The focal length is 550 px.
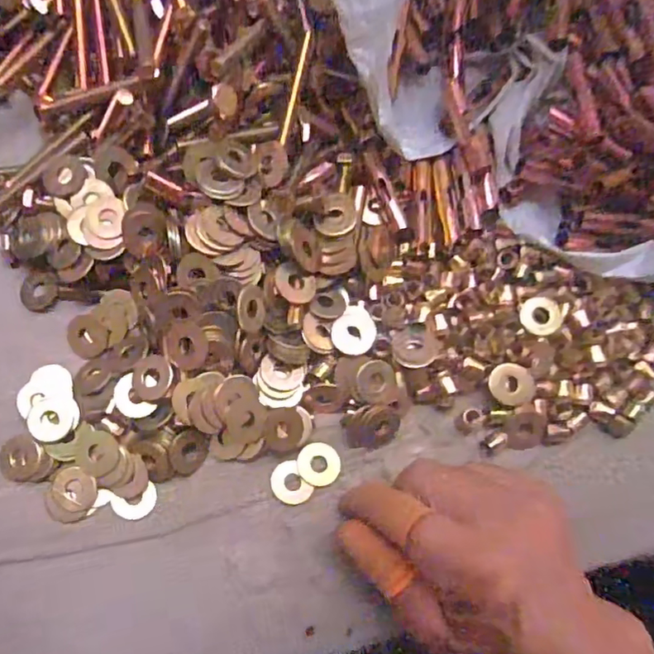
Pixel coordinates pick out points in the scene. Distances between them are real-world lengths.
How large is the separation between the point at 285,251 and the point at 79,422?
12.7 cm

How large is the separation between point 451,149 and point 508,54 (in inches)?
2.10

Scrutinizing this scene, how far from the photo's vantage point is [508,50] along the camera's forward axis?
31.7 cm

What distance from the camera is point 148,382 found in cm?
24.7

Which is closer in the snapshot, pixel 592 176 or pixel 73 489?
pixel 73 489

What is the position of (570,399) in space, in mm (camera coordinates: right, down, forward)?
(119, 39, 290)

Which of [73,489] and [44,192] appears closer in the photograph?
[73,489]

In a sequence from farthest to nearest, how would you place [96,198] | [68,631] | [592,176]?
[592,176], [96,198], [68,631]

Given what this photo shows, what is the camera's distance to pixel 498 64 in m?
0.317

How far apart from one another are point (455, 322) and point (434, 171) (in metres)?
0.078

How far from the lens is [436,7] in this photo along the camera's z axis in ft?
1.021

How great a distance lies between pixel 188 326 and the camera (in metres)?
0.249

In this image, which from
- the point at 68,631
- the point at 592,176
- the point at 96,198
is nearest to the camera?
the point at 68,631

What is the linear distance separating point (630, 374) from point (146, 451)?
24.3 centimetres

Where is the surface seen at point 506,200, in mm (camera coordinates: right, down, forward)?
(88, -61, 309)

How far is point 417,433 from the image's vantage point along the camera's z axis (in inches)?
11.03

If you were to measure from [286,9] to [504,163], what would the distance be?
13.1cm

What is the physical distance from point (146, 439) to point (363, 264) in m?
0.136

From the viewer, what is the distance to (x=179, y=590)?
23.8 centimetres

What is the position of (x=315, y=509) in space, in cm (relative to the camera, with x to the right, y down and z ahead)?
(-0.6, 8.9, 25.8)

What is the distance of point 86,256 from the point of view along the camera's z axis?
10.06 inches

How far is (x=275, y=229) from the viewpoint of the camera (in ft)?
0.851

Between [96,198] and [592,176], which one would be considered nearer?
[96,198]
